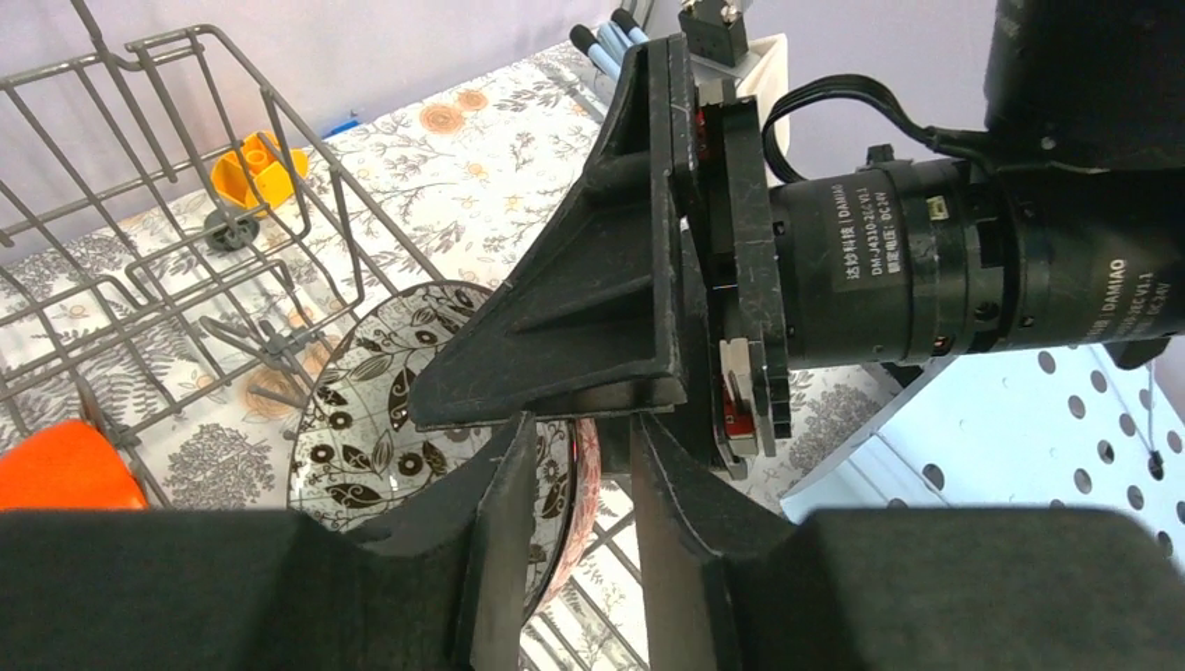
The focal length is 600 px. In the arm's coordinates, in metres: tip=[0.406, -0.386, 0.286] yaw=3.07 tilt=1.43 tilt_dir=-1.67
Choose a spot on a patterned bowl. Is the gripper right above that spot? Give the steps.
Patterned bowl: at (368, 460)
Going straight down, the gripper lands at: (586, 417)
Error right in the picture ≈ -0.063 m
Error up in the picture ≈ 0.016 m, ignoring height (the point only appears below the landing spot because of the viewpoint)
Picture right, in the arm's axes = (cos(yaw), sin(yaw)) = (cos(3.07), sin(3.07)) = (-0.997, 0.072)
Picture up, in the arm's axes = (-sin(yaw), cos(yaw)) = (-0.072, -0.997)
Move = error right × picture right + error up × picture up = -0.063 × (-0.997, 0.072) + 0.016 × (-0.072, -0.997) = (0.062, -0.020) m
Target = tip + move = (0.406, -0.386) + (0.062, -0.020) = (0.468, -0.406) m
Length of the move = √(0.062² + (-0.020)²) = 0.065 m
Lined up (within 0.02 m)? 0.065 ≥ 0.02, so no
